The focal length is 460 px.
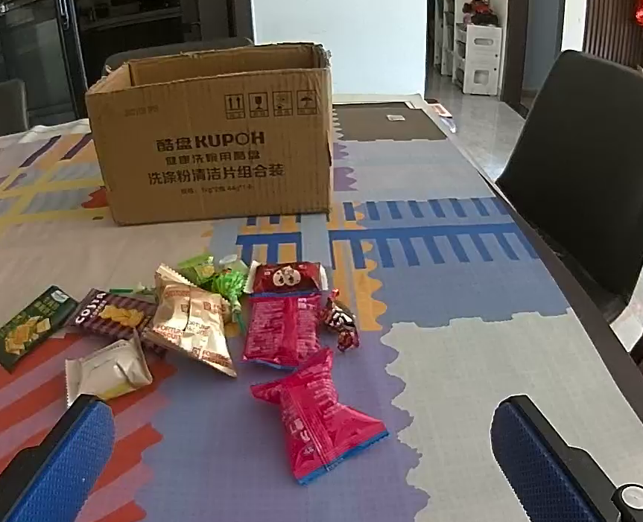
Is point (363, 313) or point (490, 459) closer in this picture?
point (490, 459)

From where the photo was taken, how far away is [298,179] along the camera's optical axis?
0.438m

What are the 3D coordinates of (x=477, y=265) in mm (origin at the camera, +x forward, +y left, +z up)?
(389, -138, -4)

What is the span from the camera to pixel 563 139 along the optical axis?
30.24 inches

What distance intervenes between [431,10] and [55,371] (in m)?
4.418

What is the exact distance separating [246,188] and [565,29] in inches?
105.94

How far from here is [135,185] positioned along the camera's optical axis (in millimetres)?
427

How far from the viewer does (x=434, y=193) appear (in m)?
0.496

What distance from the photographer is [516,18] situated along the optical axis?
303.3cm

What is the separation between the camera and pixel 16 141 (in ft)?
2.526

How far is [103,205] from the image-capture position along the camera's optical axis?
0.502 m

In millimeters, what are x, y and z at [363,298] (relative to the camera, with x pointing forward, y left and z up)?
(359, -33, -29)

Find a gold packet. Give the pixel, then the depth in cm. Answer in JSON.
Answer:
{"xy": [193, 327], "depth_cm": 28.3}

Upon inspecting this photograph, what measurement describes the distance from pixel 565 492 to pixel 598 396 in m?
0.245

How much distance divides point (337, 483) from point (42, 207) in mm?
498

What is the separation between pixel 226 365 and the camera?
290 mm

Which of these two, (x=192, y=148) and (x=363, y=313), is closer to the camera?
(x=363, y=313)

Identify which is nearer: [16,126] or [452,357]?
[452,357]
